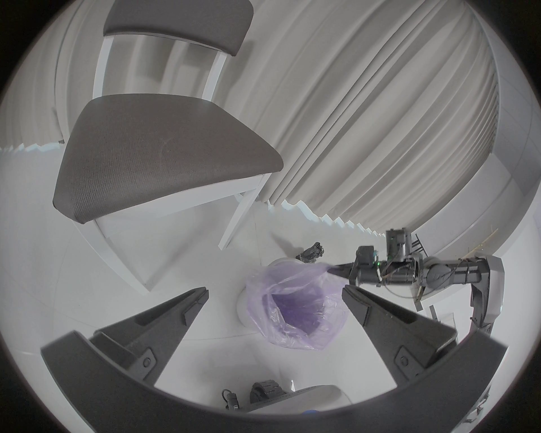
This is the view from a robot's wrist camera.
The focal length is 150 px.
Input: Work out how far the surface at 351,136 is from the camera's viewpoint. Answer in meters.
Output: 0.649
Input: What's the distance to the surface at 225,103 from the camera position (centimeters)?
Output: 48.4
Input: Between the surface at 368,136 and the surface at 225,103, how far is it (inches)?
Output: 30.3
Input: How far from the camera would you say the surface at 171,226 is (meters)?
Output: 0.526
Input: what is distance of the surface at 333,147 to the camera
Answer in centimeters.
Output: 71.3
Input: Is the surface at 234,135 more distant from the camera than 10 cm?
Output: Yes.
